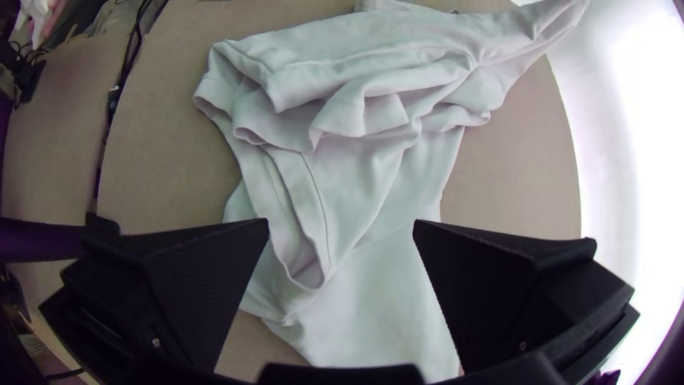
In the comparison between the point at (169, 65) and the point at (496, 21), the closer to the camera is the point at (169, 65).
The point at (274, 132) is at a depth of 18 cm.
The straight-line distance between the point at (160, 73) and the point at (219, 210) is 16 cm.
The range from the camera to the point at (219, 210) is 18 cm.
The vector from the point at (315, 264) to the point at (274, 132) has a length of 11 cm.
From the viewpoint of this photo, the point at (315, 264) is 18 cm away.
